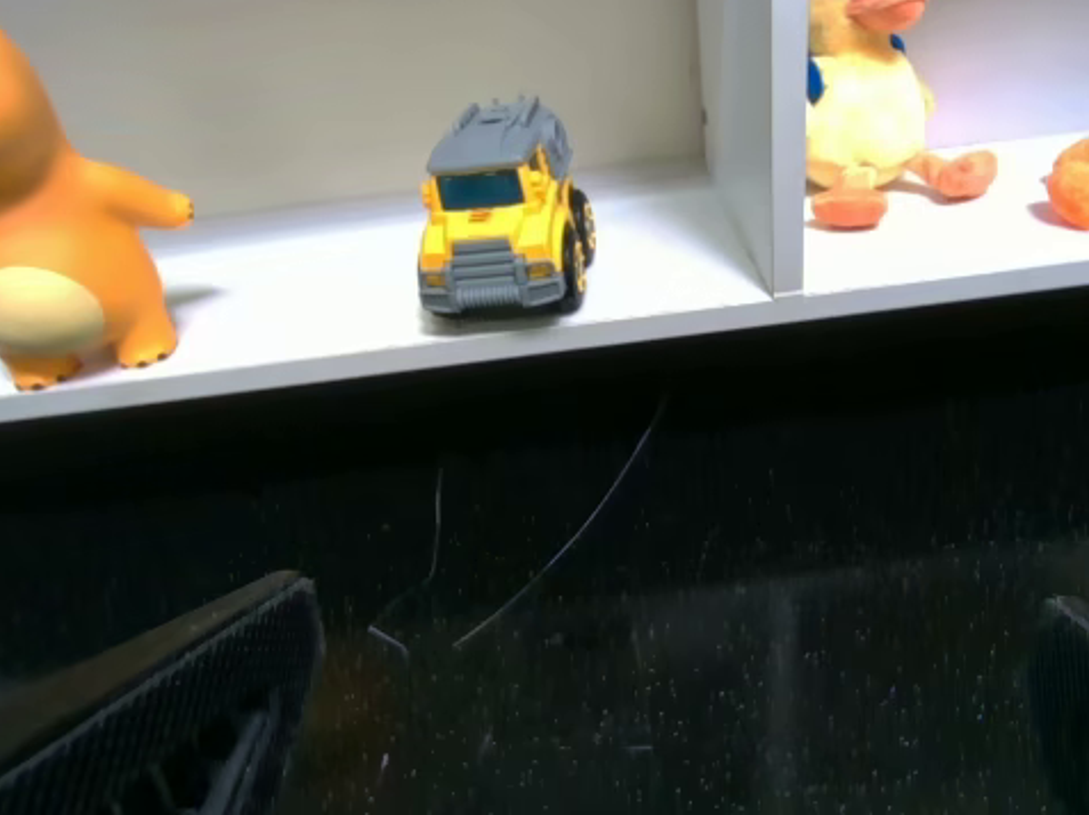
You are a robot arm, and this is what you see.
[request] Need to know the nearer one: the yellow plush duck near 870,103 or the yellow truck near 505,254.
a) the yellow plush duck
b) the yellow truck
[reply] b
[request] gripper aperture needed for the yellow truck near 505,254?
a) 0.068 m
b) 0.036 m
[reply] a
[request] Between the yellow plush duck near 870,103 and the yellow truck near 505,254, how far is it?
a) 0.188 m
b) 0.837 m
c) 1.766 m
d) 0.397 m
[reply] a
